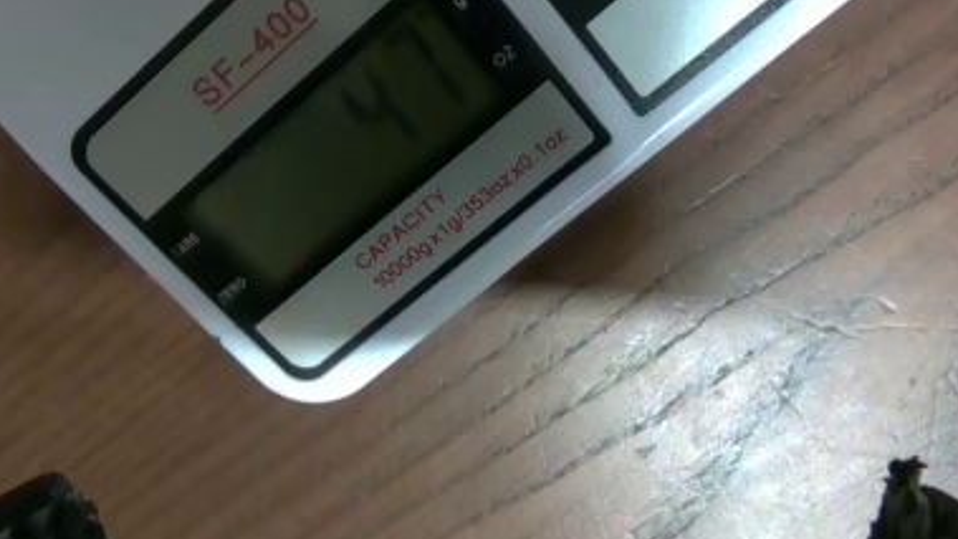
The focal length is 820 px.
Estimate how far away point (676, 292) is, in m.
0.15
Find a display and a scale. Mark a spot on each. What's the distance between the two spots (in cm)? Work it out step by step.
Display: at (400, 105), depth ≈ 12.9 cm
Scale: at (339, 29), depth ≈ 12.5 cm
Offset across the image ≈ 1.4 cm
Depth offset = 12.9 - 12.5 = 0.4 cm
Straight-line distance = √(offset across the image² + depth offset²) = √(1.4² + 0.4²) = 1.5 cm
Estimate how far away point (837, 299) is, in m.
0.15
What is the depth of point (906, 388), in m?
0.15
